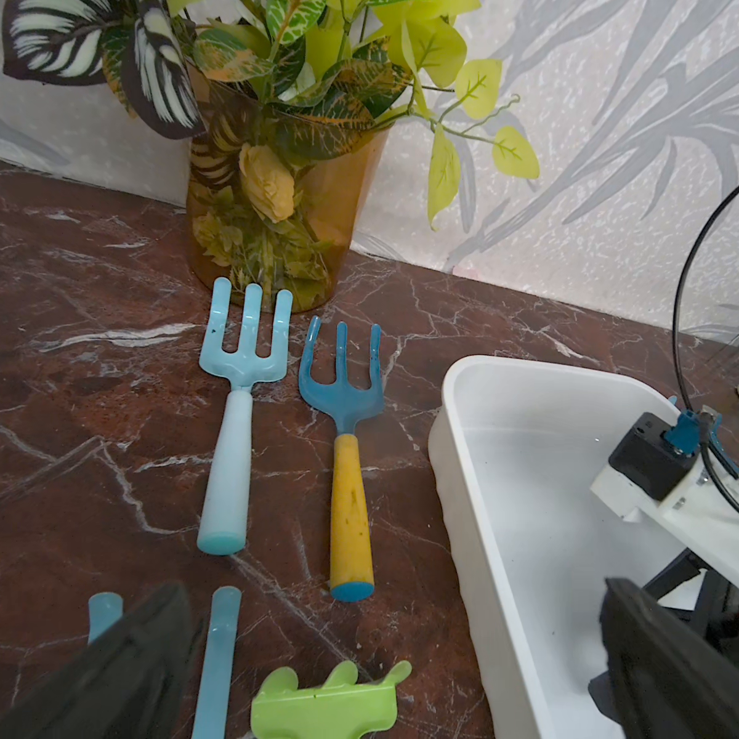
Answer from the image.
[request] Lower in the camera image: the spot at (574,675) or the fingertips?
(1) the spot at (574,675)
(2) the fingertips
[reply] (1) the spot at (574,675)
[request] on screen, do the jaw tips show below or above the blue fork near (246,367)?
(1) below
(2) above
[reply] (1) below
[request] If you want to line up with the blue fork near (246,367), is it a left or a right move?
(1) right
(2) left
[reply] (2) left
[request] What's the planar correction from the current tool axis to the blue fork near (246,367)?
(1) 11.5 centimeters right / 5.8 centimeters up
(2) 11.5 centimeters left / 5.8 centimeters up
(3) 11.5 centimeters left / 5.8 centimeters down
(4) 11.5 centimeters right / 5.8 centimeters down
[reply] (3) 11.5 centimeters left / 5.8 centimeters down
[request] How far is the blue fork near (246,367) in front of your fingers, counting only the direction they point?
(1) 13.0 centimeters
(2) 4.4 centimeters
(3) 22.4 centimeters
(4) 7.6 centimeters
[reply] (3) 22.4 centimeters
